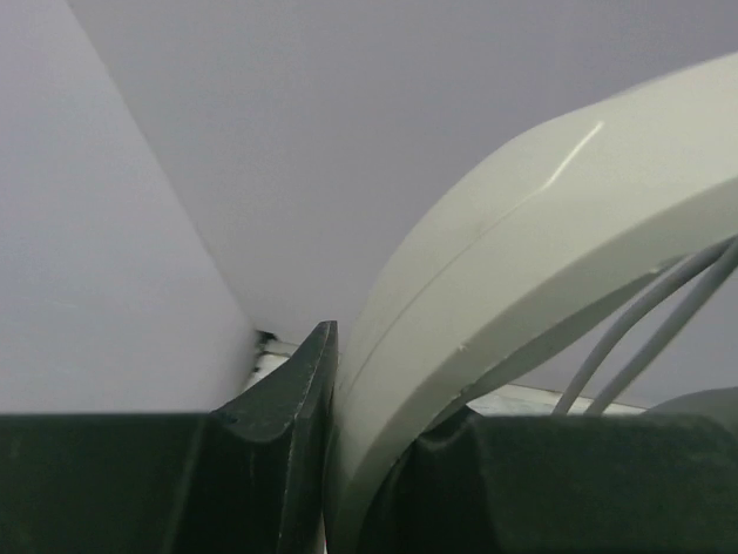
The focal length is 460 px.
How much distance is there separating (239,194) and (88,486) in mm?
492

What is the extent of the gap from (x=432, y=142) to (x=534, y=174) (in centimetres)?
34.1

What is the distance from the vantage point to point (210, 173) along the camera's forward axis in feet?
1.591

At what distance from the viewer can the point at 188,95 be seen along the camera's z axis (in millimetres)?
418

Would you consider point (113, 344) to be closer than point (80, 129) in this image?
No

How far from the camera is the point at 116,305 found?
0.463 meters

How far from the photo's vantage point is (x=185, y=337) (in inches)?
22.60

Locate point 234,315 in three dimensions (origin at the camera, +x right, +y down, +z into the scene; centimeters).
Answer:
(-20.0, 5.6, 67.7)

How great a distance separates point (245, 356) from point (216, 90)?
16.40 inches

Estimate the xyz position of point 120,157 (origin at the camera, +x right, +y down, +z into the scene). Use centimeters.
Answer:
(-24.6, -11.8, 44.7)

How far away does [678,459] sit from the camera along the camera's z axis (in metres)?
0.033

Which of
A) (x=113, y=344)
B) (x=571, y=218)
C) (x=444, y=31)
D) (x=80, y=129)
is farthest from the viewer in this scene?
(x=113, y=344)

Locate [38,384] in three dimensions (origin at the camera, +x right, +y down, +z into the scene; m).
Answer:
(-0.287, 0.093, 0.387)

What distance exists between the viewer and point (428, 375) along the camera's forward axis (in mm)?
65

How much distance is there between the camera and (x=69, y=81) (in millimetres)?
387

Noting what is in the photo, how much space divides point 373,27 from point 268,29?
0.279 feet

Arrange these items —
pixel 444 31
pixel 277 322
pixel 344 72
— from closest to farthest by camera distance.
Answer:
pixel 444 31 → pixel 344 72 → pixel 277 322

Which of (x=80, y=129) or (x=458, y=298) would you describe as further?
(x=80, y=129)

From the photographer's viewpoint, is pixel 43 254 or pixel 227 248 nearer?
pixel 43 254

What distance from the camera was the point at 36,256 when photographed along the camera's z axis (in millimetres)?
375

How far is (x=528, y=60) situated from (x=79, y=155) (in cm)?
38.2

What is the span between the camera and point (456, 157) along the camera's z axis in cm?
39.5

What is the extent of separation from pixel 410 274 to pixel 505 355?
0.023 meters
